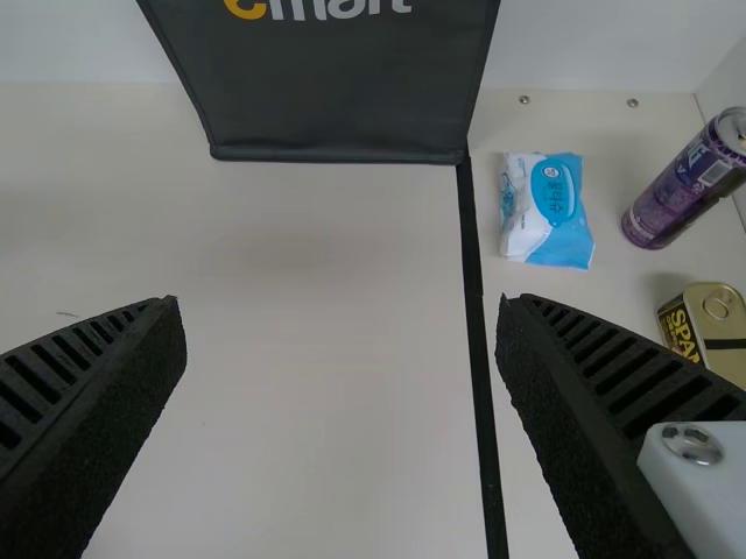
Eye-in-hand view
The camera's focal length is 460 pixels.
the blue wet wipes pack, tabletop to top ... 0.057 m
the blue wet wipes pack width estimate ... 0.083 m
